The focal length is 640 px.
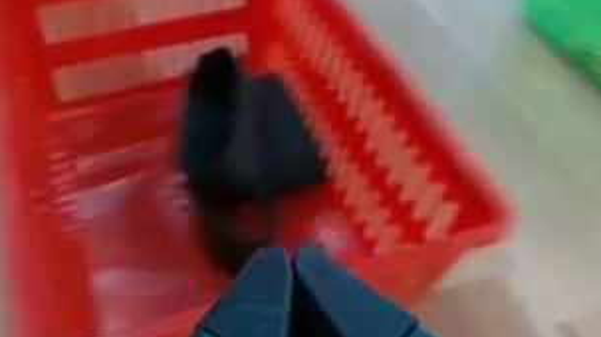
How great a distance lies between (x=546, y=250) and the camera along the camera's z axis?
22.1 cm

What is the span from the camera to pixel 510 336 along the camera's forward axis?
0.648ft

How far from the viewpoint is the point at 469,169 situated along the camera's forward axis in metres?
0.163

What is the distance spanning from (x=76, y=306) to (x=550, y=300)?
0.467 feet

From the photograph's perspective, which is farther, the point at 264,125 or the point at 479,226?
the point at 264,125

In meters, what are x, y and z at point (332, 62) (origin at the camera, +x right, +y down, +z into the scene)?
(0.010, -0.035, 0.216)

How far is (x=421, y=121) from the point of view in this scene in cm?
17.7

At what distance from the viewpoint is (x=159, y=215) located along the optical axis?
0.705 feet

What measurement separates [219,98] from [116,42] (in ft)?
0.185

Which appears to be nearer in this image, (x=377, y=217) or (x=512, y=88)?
(x=377, y=217)

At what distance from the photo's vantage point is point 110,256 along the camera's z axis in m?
0.202

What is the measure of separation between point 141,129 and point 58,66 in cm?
3.9

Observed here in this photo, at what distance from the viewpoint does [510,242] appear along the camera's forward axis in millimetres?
222

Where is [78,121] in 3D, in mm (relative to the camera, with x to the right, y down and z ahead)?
(-86, -18, 240)

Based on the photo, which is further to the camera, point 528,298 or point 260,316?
point 528,298

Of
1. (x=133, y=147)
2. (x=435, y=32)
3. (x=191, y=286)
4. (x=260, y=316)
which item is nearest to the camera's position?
(x=260, y=316)

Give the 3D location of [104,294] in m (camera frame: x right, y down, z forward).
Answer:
(-0.060, 0.038, 0.192)

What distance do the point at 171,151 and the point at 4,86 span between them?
71 mm

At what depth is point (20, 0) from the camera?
0.213m

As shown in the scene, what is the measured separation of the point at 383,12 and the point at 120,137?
0.477 feet

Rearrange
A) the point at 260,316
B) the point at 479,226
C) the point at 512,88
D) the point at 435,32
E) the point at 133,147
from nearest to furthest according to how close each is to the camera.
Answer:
the point at 260,316 < the point at 479,226 < the point at 133,147 < the point at 512,88 < the point at 435,32

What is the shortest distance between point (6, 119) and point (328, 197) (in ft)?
0.350

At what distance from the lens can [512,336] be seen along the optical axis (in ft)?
0.648
